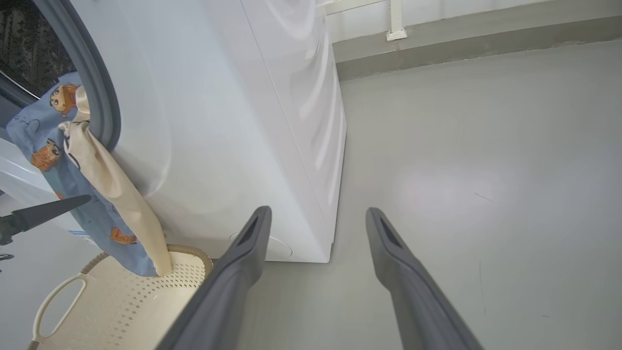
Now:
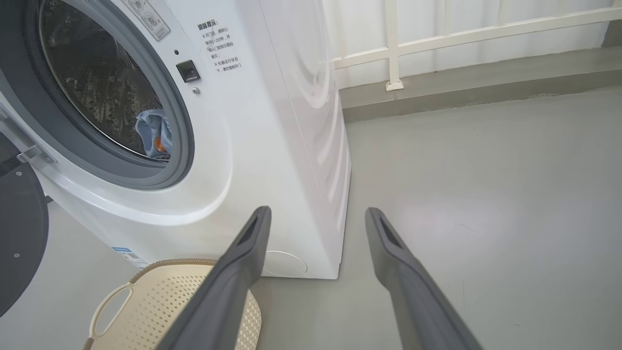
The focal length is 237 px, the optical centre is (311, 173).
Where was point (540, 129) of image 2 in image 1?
[564, 81]
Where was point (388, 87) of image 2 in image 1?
[388, 37]
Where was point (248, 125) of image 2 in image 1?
[173, 46]
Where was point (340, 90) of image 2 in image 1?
[332, 41]
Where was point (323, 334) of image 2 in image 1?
[312, 328]
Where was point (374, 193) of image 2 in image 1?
[373, 159]
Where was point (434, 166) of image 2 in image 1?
[443, 126]
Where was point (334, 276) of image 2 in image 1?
[325, 259]
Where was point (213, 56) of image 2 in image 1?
out of view
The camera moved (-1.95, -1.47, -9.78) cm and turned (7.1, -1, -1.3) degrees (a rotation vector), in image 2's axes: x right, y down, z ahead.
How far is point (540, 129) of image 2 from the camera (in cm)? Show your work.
Same point in image 1: (564, 81)
Lens distortion: too large to triangulate
Depth ~ 69.2 cm
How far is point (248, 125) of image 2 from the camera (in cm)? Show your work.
Same point in image 1: (173, 46)
Lens distortion: small
With the camera's turn undone = (173, 46) rotated by (-7.1, 1, 1.3) degrees = (188, 80)
Disparity in x = 188 - 248 = -60 px
Pixels from centre = 188 - 311 = -123 px
Depth = (focal length * move right - pixels from centre * move ahead) / disparity = (237 * (-1.95) - (-123) * (-9.78)) / (-60) = (-462.15 - 1202.94) / (-60) = -1665.09 / (-60) = 27.8 cm
